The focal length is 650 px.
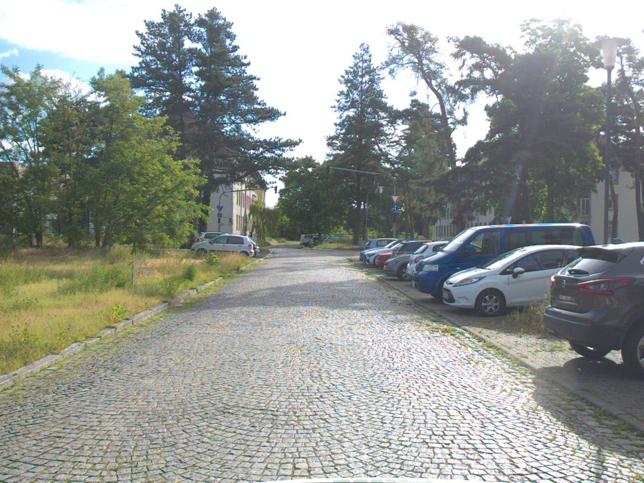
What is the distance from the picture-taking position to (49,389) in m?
6.78

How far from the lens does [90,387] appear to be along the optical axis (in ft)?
22.0

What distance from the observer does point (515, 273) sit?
1392 centimetres

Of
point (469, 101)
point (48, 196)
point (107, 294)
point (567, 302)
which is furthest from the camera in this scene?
point (469, 101)

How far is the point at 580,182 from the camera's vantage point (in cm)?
4914

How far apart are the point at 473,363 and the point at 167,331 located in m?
5.22

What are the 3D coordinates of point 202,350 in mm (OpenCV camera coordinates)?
(-1615, 1409, 8888)

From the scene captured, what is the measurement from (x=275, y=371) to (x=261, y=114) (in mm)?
53353

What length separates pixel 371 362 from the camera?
7966 millimetres

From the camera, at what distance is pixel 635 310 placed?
7.48 metres

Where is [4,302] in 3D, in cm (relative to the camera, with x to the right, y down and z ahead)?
(-596, 109, 1248)

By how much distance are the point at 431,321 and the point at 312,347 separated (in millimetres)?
4507

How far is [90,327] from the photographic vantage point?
10265 mm

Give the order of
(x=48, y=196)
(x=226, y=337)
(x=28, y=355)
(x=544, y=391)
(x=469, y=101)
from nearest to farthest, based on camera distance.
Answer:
(x=544, y=391)
(x=28, y=355)
(x=226, y=337)
(x=48, y=196)
(x=469, y=101)

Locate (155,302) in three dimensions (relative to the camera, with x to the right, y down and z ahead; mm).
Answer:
(-3585, 1256, 14232)

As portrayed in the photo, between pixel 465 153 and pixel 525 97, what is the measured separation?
16.4 feet

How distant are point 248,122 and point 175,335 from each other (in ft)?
169

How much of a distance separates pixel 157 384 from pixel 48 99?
113ft

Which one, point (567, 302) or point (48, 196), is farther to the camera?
point (48, 196)

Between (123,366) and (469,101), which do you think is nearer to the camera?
(123,366)

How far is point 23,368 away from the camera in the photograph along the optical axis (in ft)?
24.8

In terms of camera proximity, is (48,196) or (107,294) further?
(48,196)

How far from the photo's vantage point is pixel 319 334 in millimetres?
10283
